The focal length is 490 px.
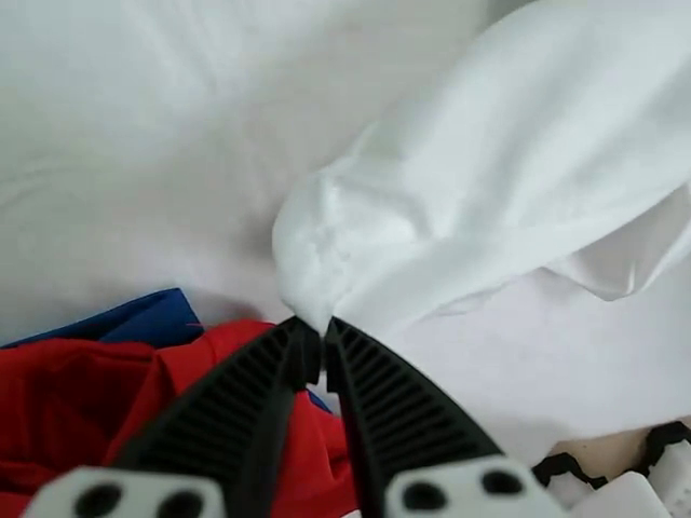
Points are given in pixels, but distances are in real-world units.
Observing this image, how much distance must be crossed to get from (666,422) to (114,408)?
23.8 centimetres

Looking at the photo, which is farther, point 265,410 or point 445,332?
point 445,332

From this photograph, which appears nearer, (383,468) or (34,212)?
(383,468)

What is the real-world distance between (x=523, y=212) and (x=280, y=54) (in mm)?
90

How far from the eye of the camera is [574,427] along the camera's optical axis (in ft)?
0.737

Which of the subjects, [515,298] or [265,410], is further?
[515,298]

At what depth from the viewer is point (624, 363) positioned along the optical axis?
0.688 feet

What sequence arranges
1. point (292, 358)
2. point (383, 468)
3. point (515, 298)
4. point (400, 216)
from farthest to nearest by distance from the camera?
1. point (515, 298)
2. point (400, 216)
3. point (292, 358)
4. point (383, 468)

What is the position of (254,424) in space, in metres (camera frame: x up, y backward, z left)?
(-0.031, -0.092, 0.017)

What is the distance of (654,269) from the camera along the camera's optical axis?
0.535 feet

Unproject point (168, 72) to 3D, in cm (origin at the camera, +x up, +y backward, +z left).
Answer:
(6.0, -15.6, 5.6)

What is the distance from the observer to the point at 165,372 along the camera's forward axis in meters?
0.151

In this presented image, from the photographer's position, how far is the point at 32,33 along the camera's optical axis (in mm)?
151

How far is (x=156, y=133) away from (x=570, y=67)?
0.129m

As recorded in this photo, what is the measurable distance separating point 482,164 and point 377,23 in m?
0.055

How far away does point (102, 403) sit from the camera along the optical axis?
0.171m

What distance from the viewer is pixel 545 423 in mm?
223

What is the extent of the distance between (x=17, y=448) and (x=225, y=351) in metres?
0.076

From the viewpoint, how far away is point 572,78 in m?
0.135

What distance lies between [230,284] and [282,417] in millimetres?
90

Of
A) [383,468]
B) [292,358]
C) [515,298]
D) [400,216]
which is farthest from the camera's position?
[515,298]

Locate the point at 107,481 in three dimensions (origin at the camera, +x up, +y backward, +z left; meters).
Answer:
(-0.033, -0.073, 0.035)

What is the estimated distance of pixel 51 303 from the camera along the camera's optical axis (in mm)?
189
